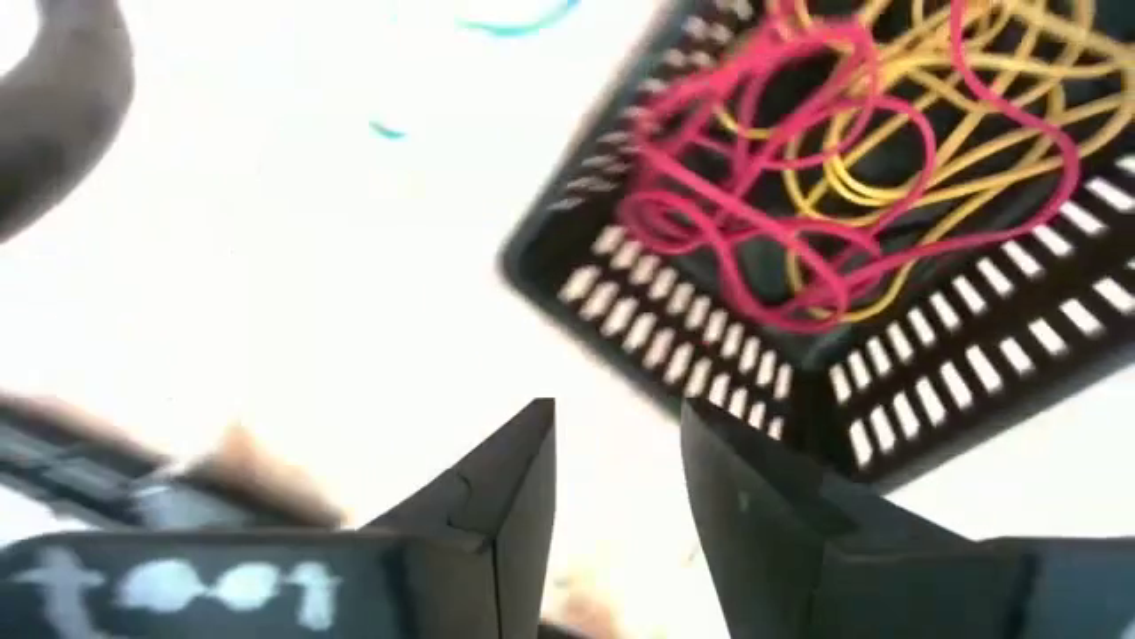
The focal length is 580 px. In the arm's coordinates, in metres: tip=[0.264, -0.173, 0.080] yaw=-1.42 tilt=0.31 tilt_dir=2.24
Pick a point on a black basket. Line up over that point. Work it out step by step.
Black basket: pixel (710, 366)
Spot straight below the gripper: (667, 285)
Error right in the image ≈ 0.015 m
Error up in the image ≈ -0.017 m
Image right, in the arm's axes = (cos(yaw), sin(yaw)) = (cos(-1.42), sin(-1.42)) = (0.150, -0.989)
Image up, in the arm's axes = (-sin(yaw), cos(yaw)) = (0.989, 0.150)
Move = error right × image right + error up × image up = 0.015 × (0.150, -0.989) + (-0.017) × (0.989, 0.150) = (-0.015, -0.017) m
Goal = tip + move = (0.264, -0.173) + (-0.015, -0.017) = (0.249, -0.190) m
Distance to move = √((-0.015)² + (-0.017)²) = 0.023 m
Lined up already (within 0.02 m)? 0.023 ≥ 0.02, so no
